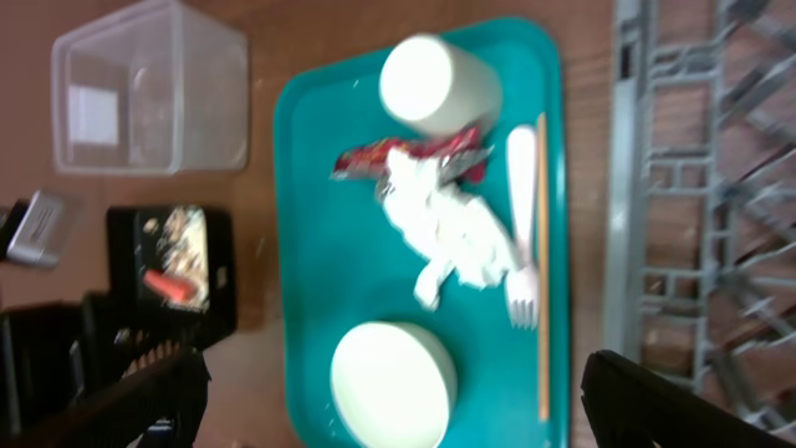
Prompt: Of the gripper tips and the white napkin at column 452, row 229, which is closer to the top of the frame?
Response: The white napkin at column 452, row 229

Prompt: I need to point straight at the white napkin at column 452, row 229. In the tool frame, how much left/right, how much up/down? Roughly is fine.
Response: Right 4 centimetres / down 7 centimetres

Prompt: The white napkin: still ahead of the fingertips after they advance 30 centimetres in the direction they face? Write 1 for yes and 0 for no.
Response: 0

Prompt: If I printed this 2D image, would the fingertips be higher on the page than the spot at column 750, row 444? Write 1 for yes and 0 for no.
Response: 1

